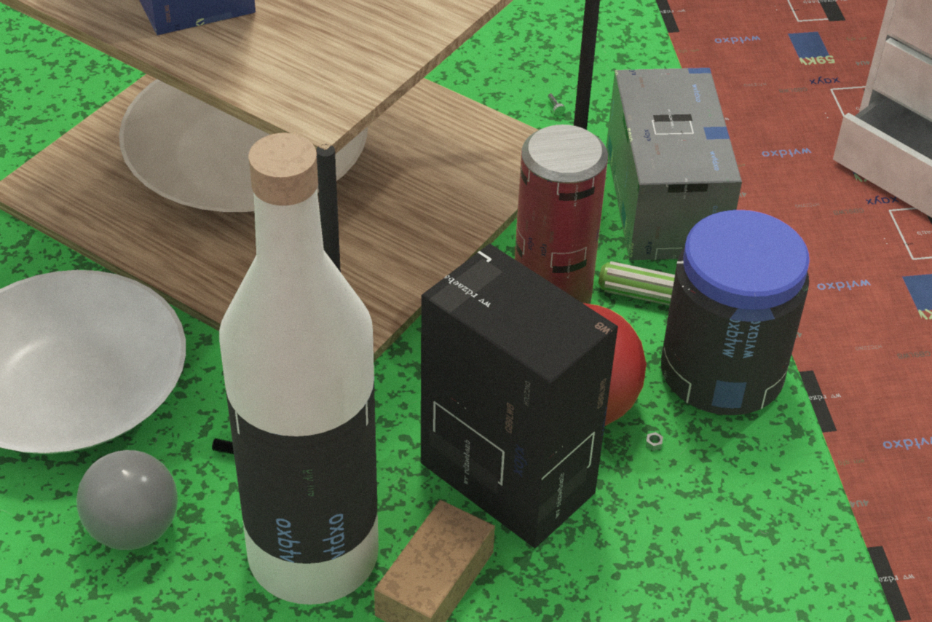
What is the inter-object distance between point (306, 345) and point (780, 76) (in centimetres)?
194.4

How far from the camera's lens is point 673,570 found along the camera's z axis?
0.923 metres

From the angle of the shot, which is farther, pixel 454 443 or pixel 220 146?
pixel 220 146

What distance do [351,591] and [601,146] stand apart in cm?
30.8

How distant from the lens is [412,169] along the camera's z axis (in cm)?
114.6

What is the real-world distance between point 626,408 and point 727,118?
160.1 centimetres

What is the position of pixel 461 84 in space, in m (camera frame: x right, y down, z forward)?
(-0.004, -0.174, 1.228)

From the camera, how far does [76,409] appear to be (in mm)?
990

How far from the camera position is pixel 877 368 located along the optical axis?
213.9 centimetres

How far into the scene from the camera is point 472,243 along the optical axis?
109.5 cm

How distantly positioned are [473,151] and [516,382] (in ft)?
1.151

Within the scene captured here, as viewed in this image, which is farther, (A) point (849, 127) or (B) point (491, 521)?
(A) point (849, 127)

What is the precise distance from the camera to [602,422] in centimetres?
90.9

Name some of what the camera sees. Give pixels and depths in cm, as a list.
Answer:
- bottle (301, 393): 77.0 cm
- bolt (557, 107): 119.8 cm

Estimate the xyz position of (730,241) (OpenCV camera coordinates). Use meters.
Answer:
(0.158, -0.042, 0.953)

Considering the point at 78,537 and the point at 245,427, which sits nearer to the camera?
the point at 245,427

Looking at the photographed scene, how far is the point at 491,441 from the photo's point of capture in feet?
2.947

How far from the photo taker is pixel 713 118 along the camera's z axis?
109.6 cm
